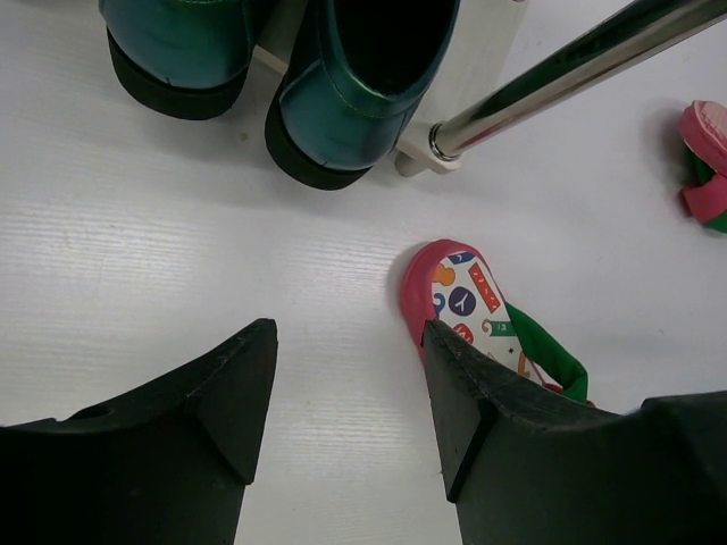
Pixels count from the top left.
<question>Looking at the picture, would you say the glossy dark green loafer at pixel [367, 57] is left or right of the metal leg at pixel [648, 27]?</question>
<answer>left</answer>
<question>Can you tell whether the flip-flop at pixel [448, 284] is farther from the camera or closer to it than the glossy dark green loafer at pixel [367, 57]?</question>
<answer>farther</answer>
<question>Picture-wise, does getting the glossy dark green loafer at pixel [367, 57] to the flip-flop at pixel [448, 284] require moving it down or up?</question>
<answer>down</answer>
<question>To get to the metal leg at pixel [648, 27] in this view, which way must the flip-flop at pixel [448, 284] slide, left or right?</question>
<answer>right</answer>
<question>Which direction on screen, down or up, brings the metal leg at pixel [648, 27] to the flip-flop at pixel [448, 284]?</question>
<answer>down</answer>
<question>Seen from the camera, does the flip-flop at pixel [448, 284] have to move closer or farther to get over to the metal leg at pixel [648, 27]?</question>
<answer>closer</answer>
